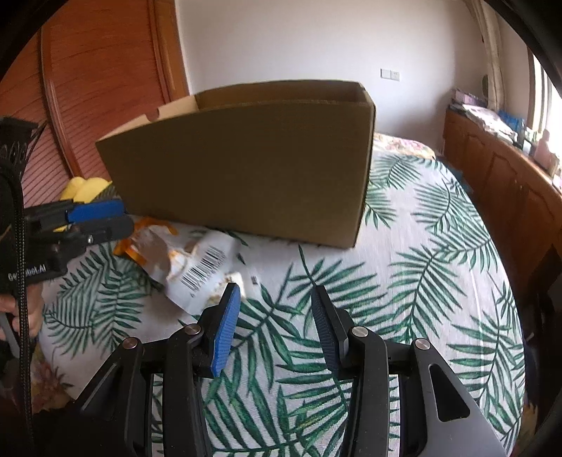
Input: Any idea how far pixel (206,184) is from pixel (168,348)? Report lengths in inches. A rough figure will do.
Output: I get 6 inches.
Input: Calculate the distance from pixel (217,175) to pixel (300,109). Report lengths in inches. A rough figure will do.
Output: Roughly 3 inches in a straight line.
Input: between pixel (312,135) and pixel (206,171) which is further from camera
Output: Pixel (206,171), by depth.
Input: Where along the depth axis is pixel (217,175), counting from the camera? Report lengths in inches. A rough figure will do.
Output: Its depth is about 7 inches.
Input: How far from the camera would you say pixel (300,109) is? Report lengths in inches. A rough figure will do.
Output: Approximately 4 inches.
